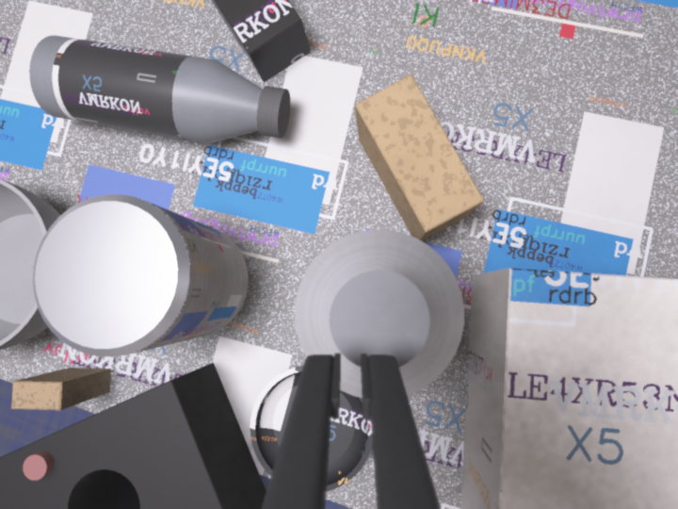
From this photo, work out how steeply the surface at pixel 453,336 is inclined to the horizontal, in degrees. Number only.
58
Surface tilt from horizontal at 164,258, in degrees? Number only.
0
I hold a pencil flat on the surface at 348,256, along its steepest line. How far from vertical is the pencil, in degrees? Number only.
32
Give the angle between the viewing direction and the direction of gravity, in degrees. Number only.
6
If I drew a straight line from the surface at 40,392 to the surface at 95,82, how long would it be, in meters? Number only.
0.182
